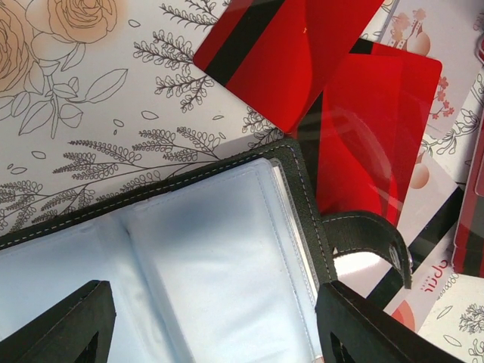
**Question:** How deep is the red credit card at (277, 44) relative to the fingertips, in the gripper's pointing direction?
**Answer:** roughly 3.2 inches

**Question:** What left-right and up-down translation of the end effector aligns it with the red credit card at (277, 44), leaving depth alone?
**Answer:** right 1.0 inches and up 2.6 inches

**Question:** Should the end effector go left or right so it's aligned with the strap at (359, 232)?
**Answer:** right

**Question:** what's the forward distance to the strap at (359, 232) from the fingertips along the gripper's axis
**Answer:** roughly 2.2 inches

